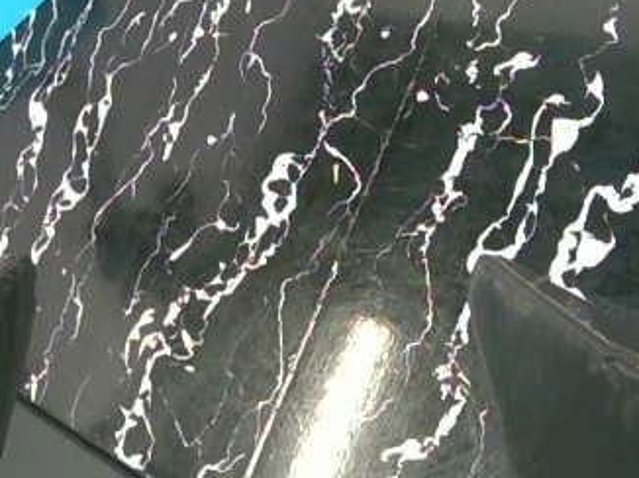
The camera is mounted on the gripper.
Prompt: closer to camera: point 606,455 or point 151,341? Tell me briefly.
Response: Point 606,455, it seems.

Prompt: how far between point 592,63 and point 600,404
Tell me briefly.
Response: Close to 13.3 inches.

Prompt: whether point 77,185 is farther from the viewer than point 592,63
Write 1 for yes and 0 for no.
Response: 1

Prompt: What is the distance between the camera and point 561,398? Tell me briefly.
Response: Estimated at 4.4 inches.

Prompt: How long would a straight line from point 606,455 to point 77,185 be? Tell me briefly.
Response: roughly 18.5 inches

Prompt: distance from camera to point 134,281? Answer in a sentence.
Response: It's about 18.8 inches away.

